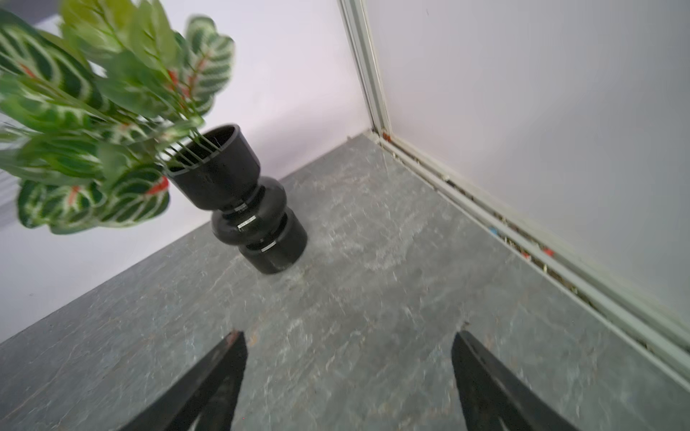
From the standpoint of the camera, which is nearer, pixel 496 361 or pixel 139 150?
pixel 496 361

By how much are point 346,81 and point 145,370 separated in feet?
1.811

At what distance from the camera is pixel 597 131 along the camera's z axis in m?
0.200

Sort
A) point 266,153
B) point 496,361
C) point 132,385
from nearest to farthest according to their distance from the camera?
point 496,361 → point 132,385 → point 266,153

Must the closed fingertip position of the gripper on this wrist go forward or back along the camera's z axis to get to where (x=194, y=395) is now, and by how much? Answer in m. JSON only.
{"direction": "back", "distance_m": 0.029}

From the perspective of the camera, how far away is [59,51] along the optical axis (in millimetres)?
140

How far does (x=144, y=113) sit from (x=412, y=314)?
0.899ft

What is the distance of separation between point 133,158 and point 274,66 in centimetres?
35.4

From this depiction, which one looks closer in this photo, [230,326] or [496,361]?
[496,361]

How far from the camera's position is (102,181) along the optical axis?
157 millimetres

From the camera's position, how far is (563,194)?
0.789 ft

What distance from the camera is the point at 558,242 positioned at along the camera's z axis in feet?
0.832

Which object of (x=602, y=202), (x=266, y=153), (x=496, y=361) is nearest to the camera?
(x=496, y=361)

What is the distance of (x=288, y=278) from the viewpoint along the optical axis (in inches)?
13.46

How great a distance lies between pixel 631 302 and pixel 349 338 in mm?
250

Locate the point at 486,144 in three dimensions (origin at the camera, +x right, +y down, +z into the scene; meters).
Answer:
(0.175, -0.076, 0.302)

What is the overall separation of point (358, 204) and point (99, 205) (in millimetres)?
299

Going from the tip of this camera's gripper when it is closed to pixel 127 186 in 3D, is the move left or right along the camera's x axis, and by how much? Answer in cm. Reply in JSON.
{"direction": "left", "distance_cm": 15.7}

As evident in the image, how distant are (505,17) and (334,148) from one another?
1.200 ft

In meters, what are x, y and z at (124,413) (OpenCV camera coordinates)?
(-0.265, 0.228, 0.288)

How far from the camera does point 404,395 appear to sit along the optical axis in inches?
8.37

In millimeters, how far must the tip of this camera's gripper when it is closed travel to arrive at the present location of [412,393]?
164

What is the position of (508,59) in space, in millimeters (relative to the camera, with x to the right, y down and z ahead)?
(164, -142, 244)

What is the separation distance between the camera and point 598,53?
0.184 m

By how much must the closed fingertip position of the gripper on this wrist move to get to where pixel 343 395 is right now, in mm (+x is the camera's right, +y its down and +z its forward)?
(-4, 113, 133)

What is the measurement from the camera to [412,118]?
43.3 centimetres
